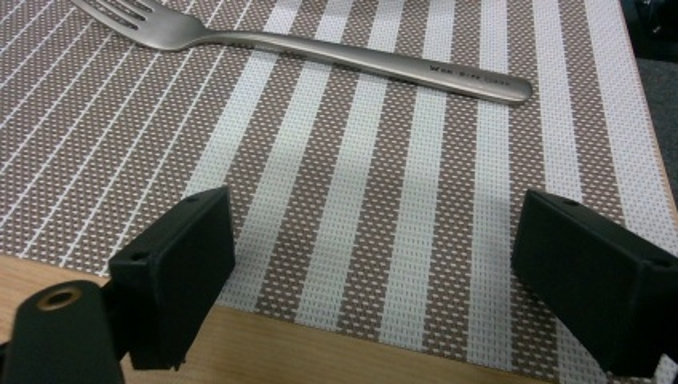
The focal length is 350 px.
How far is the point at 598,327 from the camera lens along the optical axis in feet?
0.213

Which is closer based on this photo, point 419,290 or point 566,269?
point 566,269

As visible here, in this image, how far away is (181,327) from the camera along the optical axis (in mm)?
66

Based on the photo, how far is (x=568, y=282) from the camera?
7.1 centimetres

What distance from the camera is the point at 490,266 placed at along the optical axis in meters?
0.099

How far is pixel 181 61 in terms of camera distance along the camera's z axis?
14.0 centimetres

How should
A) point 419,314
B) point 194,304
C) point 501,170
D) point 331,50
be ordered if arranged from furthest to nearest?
point 331,50, point 501,170, point 419,314, point 194,304

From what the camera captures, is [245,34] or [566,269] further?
[245,34]

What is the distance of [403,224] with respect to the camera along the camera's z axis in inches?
4.16

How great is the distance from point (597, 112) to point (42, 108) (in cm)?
20.5

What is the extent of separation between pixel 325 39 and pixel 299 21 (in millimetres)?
16

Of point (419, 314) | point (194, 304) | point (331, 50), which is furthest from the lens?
point (331, 50)

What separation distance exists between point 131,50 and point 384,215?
0.409 feet

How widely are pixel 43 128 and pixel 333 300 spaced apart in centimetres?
12.1

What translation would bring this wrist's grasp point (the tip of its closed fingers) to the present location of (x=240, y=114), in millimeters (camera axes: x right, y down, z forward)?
(-44, -35, 14)

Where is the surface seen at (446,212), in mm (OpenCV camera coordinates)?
(34, 6, 108)

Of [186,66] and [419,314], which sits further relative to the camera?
[186,66]

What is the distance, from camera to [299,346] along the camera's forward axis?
0.090m

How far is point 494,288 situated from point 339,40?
4.36 inches

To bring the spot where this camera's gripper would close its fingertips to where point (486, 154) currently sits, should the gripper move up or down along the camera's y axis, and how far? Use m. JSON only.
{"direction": "up", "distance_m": 0.019}

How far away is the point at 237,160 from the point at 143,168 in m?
0.032

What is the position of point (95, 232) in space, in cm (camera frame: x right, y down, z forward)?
(-7.4, 1.3, 10.5)

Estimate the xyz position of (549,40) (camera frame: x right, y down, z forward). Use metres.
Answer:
(0.087, -0.063, 0.143)

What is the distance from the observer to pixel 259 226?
0.106 meters

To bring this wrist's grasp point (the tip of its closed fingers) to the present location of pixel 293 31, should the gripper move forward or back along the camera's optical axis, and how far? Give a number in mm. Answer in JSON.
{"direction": "forward", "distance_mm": 35}

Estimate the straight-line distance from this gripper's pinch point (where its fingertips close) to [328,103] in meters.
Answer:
0.044

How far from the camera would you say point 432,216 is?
107 mm
